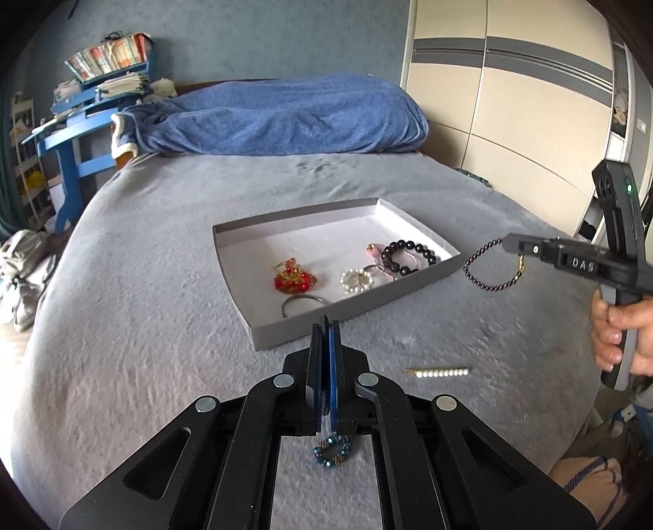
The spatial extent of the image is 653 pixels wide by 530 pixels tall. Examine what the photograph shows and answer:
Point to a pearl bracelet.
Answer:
(357, 280)

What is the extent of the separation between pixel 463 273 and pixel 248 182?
48.9 cm

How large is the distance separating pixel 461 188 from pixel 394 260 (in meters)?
0.580

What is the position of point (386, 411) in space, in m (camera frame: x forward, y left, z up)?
(0.061, -0.017, -0.040)

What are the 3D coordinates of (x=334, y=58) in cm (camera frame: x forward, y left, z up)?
(137.0, -5.9, 155.1)

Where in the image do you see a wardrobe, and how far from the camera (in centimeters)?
(510, 102), 90.6 centimeters

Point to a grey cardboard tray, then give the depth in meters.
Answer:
(286, 332), 0.213 meters

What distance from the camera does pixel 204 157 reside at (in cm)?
76.4

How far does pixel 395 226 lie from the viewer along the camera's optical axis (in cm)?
41.8

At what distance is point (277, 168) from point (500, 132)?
4.384 ft

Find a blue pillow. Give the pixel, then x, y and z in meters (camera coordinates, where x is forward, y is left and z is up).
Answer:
(282,118), at (0.857, 0.175, 0.596)

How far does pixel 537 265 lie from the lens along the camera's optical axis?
0.390 metres

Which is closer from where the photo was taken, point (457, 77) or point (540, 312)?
point (540, 312)

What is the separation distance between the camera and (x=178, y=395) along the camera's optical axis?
6.49 inches

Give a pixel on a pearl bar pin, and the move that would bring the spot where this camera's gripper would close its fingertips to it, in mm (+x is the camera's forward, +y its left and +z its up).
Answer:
(441, 372), offset (73, -108, -62)

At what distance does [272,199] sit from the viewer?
1.616 feet

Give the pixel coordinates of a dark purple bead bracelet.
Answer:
(486, 269)

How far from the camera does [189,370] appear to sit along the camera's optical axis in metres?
0.187

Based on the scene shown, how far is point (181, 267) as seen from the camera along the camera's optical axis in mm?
293

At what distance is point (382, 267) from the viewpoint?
0.322 m

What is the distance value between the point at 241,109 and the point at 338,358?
3.574 ft

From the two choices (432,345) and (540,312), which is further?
(540,312)

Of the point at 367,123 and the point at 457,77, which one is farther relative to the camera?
the point at 457,77
